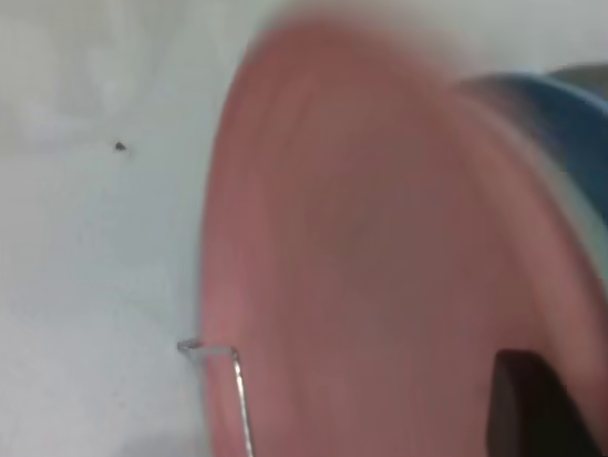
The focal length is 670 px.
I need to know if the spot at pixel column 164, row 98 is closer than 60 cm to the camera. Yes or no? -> Yes.
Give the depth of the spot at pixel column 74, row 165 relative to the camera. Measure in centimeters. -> 32.2 cm.
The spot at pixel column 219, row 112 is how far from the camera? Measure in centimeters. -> 35.1 cm.
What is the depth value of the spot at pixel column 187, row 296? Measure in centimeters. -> 31.8 cm.
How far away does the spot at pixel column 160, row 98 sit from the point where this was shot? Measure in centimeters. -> 34.4 cm.
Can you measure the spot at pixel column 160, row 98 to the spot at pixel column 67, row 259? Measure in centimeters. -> 9.4 cm.
